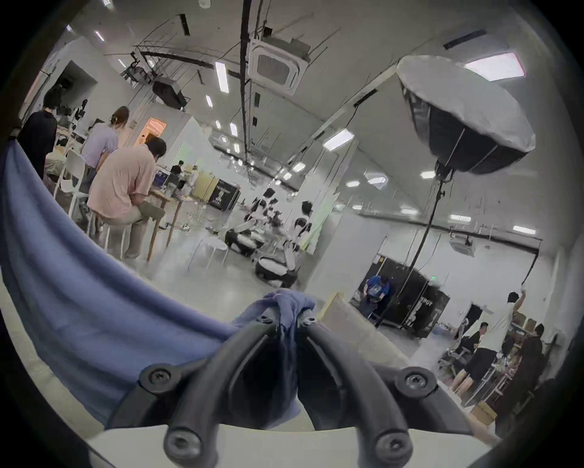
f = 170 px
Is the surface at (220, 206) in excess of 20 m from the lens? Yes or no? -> no
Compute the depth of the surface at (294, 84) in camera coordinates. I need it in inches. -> approximately 88.6 in
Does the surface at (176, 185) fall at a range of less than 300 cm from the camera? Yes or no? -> yes
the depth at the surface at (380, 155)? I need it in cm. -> approximately 559.4 cm
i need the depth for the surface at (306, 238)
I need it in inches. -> approximately 125.0 in
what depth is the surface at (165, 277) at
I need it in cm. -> approximately 145.0 cm
